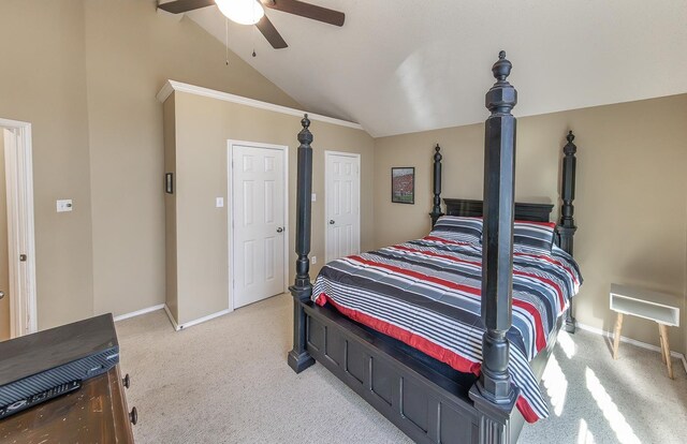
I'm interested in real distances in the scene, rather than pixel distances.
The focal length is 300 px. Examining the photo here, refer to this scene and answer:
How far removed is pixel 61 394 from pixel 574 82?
3839 millimetres

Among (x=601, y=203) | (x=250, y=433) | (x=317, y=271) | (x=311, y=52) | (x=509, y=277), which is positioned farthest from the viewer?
(x=317, y=271)

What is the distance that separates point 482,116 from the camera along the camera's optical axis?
11.8ft

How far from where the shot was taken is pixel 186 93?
2.97 metres

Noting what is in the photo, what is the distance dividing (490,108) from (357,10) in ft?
6.88

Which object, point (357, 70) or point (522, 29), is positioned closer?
point (522, 29)

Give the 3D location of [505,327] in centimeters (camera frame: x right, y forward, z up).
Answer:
(65, 122, -43)

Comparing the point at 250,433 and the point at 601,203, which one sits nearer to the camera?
the point at 250,433

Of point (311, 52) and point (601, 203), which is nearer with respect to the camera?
point (601, 203)

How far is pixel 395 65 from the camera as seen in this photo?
3.14 metres

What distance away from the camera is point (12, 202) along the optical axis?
8.55ft

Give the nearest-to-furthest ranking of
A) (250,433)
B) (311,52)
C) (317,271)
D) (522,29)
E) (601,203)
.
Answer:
1. (250,433)
2. (522,29)
3. (601,203)
4. (311,52)
5. (317,271)

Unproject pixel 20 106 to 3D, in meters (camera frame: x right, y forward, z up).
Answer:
(-2.72, 2.54, 0.97)

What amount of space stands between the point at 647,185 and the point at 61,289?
5.47 m

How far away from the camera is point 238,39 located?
146 inches

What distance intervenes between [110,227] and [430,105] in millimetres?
3886

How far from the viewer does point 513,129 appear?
117cm

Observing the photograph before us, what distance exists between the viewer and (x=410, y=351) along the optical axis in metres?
1.73

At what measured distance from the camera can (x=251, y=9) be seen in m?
1.90

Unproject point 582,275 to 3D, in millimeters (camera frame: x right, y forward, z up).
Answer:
(2428, 3068, -540)

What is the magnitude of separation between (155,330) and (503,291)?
3232mm

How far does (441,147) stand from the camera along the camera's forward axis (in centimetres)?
416

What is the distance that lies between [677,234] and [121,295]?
5.35 meters
